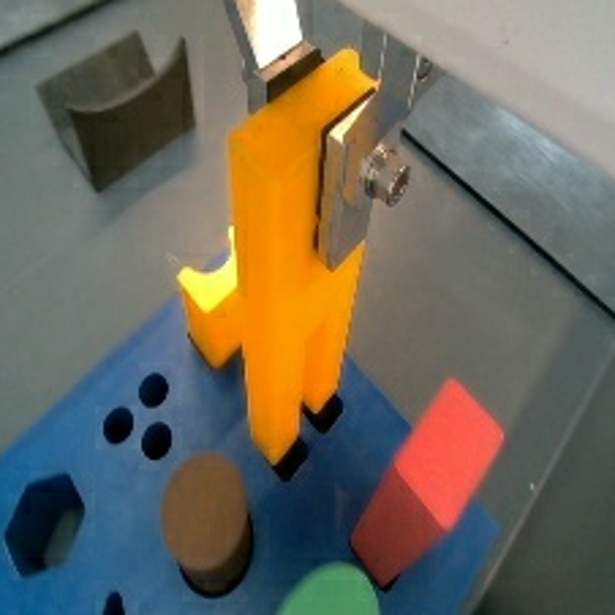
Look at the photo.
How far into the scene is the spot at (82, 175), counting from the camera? Approx. 41.4 centimetres.
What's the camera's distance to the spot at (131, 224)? Approx. 39.3 centimetres.
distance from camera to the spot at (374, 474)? Approx. 26.2 centimetres.
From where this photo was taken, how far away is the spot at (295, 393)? Approx. 19.7 centimetres.
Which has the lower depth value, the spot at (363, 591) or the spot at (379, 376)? The spot at (363, 591).
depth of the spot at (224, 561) Approx. 19.1 centimetres.
